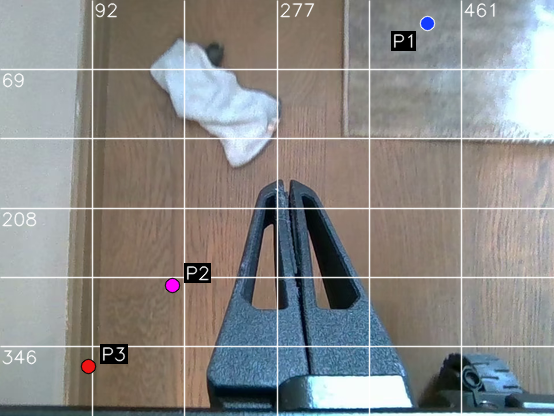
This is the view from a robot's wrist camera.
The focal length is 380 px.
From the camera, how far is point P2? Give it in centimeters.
61.6 cm

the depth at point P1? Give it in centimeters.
65.3 cm

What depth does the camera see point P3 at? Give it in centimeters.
57.2 cm

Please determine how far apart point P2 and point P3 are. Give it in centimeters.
17.9 cm

